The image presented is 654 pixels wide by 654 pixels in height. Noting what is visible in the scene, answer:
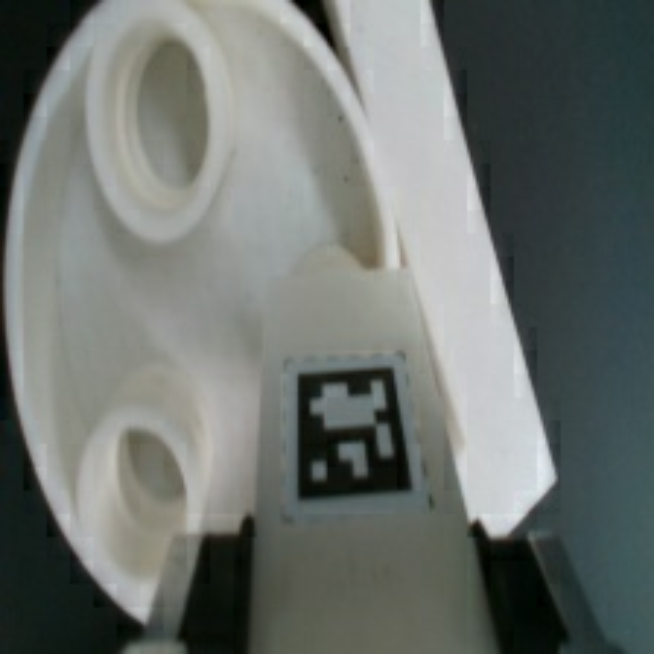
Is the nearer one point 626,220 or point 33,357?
point 33,357

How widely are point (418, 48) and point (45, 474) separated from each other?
0.120 metres

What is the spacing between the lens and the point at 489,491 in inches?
5.13

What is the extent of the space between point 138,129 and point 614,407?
16.5 cm

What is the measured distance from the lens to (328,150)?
140 millimetres

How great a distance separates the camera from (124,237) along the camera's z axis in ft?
0.457

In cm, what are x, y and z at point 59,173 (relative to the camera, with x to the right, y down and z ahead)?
(-7.5, -2.3, 12.8)

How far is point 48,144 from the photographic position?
12.1cm

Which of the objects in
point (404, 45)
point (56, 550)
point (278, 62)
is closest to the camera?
point (404, 45)

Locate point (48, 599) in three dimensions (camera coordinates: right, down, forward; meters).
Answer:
(-0.098, 0.054, 0.160)

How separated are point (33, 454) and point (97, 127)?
55 mm

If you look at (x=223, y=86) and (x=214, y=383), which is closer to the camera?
(x=223, y=86)

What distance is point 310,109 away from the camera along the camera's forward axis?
13.8 centimetres

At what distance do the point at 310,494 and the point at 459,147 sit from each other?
0.069 metres

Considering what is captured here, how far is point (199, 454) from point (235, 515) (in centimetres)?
2.0

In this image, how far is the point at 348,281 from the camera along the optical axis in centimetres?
10.2

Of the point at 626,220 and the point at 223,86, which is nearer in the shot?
the point at 223,86

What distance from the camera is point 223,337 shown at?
5.70 inches

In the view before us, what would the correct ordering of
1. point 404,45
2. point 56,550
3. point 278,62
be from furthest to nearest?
point 56,550 → point 278,62 → point 404,45

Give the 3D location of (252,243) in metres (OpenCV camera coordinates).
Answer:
(-0.025, -0.014, 0.143)

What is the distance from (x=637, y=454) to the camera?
0.541ft

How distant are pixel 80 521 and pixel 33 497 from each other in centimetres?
3.7

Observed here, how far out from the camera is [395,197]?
0.389ft
